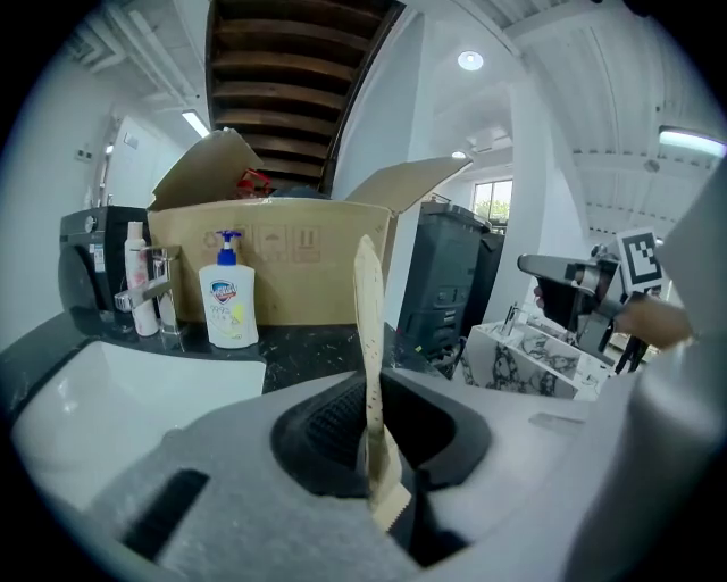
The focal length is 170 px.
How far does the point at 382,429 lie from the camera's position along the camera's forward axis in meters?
0.093

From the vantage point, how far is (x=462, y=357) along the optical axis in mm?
702

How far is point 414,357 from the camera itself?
1.079 feet

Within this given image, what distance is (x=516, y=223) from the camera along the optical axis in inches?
34.02

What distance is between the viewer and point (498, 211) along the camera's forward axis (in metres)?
4.647

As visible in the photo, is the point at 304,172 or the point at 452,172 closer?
the point at 452,172

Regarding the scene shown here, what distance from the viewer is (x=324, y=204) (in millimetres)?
279

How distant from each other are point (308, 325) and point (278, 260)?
0.163 meters

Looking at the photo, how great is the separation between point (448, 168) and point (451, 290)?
28.74 inches

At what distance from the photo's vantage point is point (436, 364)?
1093 mm

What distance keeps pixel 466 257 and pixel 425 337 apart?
0.537 m

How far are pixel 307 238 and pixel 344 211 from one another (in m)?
0.084

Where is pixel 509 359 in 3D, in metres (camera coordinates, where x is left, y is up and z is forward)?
(-0.504, -0.251, 0.486)

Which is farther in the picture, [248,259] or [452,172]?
[452,172]

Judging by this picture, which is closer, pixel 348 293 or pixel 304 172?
pixel 348 293

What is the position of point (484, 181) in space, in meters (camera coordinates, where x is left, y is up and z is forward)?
(-4.108, 3.839, 4.796)

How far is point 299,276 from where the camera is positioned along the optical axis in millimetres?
325

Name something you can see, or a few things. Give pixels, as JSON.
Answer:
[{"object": "packet", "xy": [369, 340]}]
